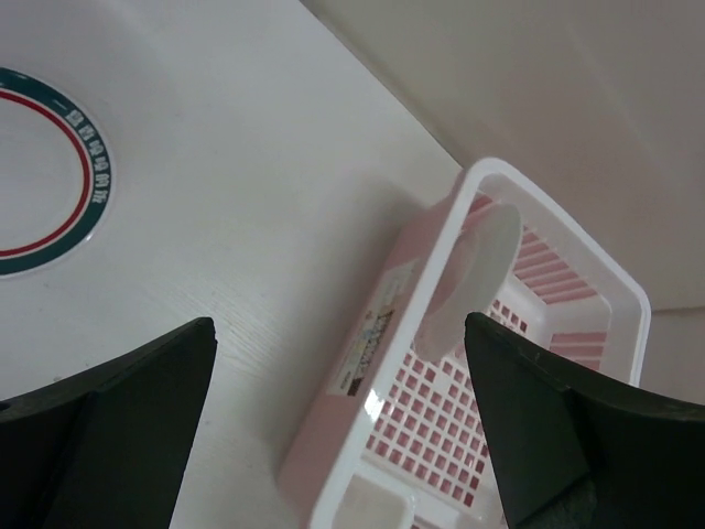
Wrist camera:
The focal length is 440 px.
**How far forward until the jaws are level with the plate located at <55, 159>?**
23.2cm from the fingertips.

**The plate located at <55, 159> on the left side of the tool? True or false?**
true

